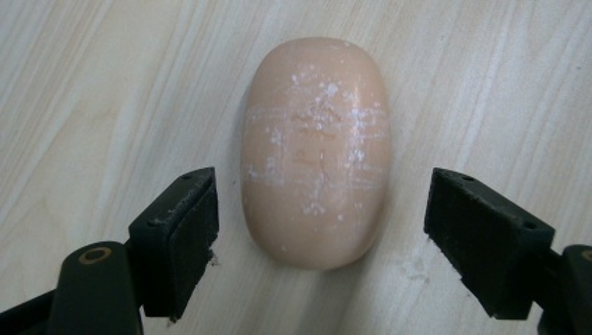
Relative to the camera, the beige oval soap bar at <314, 150> sits at a depth of 0.109 metres.
For the beige oval soap bar at <314, 150>, the width is 0.056 metres.
From one end to the other, the beige oval soap bar at <314, 150> is roughly 0.089 metres.
